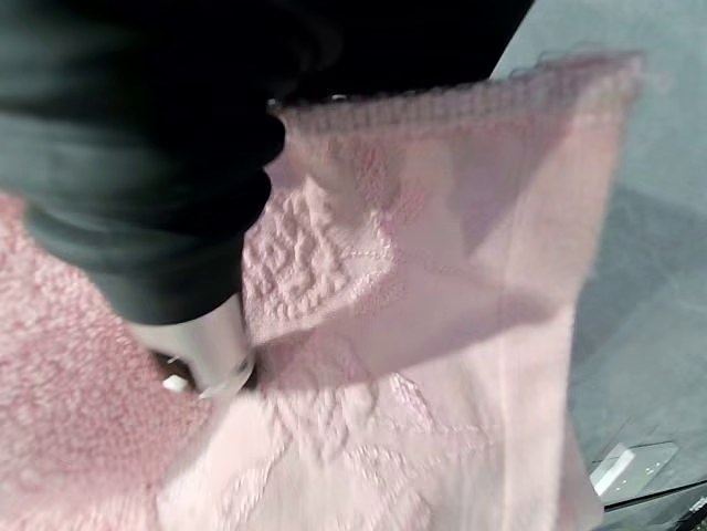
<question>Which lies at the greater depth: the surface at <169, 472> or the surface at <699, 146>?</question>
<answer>the surface at <699, 146></answer>
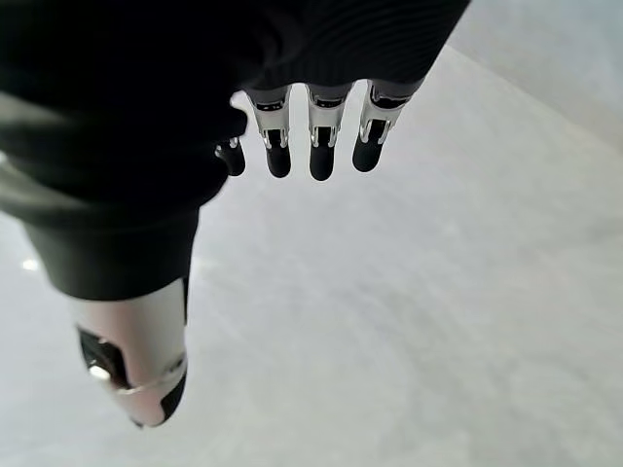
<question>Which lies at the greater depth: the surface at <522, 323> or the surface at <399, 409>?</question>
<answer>the surface at <522, 323></answer>
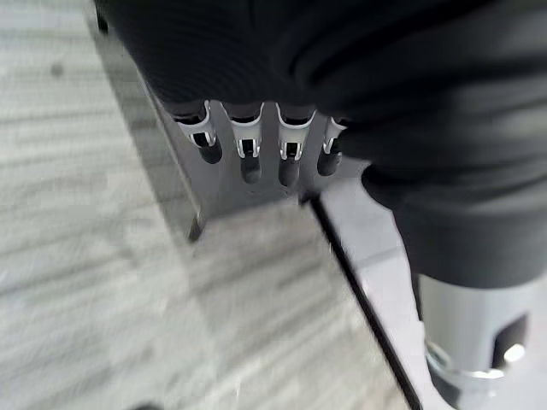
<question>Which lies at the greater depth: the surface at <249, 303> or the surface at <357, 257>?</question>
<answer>the surface at <357, 257></answer>
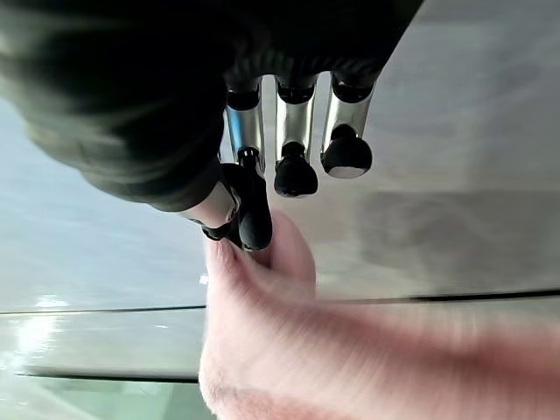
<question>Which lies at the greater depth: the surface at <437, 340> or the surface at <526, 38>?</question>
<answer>the surface at <526, 38></answer>
